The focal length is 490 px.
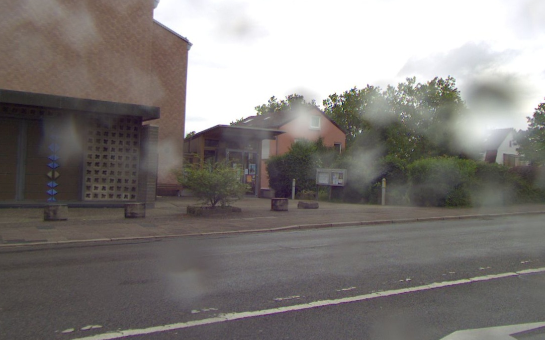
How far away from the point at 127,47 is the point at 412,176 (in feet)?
48.8

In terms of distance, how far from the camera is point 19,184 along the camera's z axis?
1817 cm

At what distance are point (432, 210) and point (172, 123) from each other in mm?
15772

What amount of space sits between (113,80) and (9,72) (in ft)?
14.5

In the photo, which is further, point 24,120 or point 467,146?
point 467,146

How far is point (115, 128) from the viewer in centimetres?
2003

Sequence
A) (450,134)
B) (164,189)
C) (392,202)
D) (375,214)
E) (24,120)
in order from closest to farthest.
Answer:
(375,214), (24,120), (392,202), (164,189), (450,134)

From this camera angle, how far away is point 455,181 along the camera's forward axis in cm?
2171

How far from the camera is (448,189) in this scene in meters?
21.3

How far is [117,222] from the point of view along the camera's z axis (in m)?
12.7

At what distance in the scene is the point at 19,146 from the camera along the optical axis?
18176 millimetres

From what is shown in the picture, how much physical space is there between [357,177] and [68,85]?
582 inches

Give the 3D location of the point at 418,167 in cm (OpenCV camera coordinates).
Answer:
(654, -13, 2192)

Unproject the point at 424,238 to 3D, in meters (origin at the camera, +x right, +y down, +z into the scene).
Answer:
(3.16, 1.39, 10.27)

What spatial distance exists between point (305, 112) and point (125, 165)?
34.5m

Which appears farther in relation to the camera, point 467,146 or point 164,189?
point 467,146

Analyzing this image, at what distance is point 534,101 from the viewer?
179ft

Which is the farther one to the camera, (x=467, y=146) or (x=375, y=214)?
(x=467, y=146)

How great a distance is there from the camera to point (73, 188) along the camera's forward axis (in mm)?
19214

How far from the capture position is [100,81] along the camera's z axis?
23.1 m

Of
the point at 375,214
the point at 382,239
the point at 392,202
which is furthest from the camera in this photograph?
the point at 392,202

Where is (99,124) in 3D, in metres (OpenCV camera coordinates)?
(-7.00, -1.77, 19.68)

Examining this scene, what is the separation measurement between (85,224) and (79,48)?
13057 millimetres
